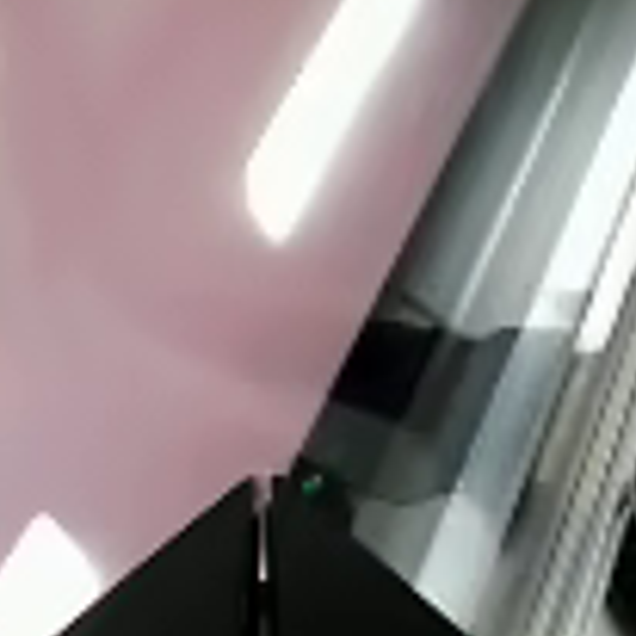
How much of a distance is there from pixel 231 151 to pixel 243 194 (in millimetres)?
16

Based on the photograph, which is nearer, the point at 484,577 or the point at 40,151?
the point at 40,151

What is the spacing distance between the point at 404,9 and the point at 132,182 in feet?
0.58

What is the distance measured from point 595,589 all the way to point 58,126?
0.35 metres

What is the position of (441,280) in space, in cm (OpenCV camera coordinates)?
(5.0, -1.5, 60.7)

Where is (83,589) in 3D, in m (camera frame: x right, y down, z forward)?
(-0.068, 0.079, 0.429)

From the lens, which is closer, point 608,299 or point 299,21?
point 299,21

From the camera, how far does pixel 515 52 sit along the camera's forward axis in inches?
25.92

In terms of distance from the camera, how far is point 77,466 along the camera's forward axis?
426 mm

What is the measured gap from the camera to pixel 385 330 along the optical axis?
0.57 meters

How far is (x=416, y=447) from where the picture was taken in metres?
0.58

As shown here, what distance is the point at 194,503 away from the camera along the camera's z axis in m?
0.47

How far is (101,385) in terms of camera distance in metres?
0.43

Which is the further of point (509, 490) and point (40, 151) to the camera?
point (509, 490)

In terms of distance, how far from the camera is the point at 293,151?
0.52 meters

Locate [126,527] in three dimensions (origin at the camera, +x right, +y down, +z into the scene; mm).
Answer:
(-57, 63, 444)

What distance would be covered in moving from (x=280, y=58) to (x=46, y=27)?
116mm

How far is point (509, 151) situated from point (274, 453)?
209 mm

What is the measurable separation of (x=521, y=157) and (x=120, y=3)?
27.2 cm

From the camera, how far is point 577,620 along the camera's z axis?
2.076 ft

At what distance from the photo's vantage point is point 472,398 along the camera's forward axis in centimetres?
60.6
